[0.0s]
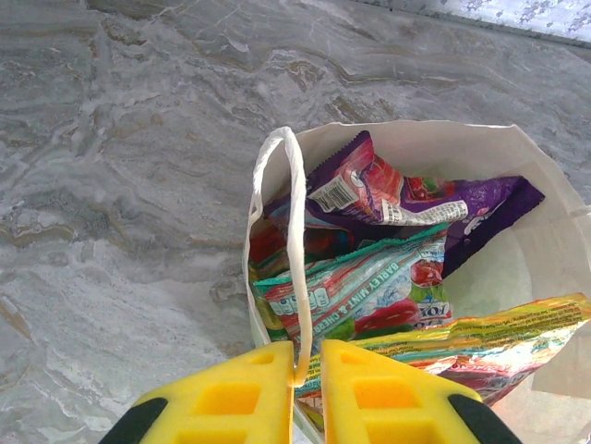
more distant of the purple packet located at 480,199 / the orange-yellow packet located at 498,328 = the purple packet
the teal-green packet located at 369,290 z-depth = 230 mm
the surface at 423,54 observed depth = 575 mm
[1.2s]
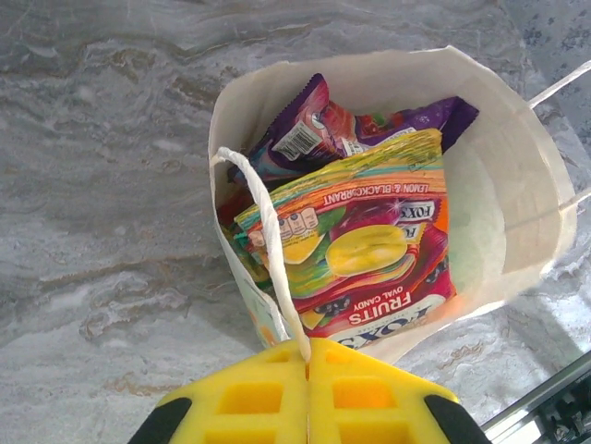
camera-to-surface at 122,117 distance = 423 mm
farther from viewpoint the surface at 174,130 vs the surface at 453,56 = the surface at 174,130
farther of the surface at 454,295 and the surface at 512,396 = the surface at 512,396
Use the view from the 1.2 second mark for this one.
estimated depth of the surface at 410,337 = 251 mm
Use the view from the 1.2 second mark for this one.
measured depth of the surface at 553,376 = 486 mm
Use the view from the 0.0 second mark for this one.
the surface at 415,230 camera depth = 246 mm
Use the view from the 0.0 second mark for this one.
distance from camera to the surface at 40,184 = 373 mm
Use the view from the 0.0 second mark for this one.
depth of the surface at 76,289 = 358 mm
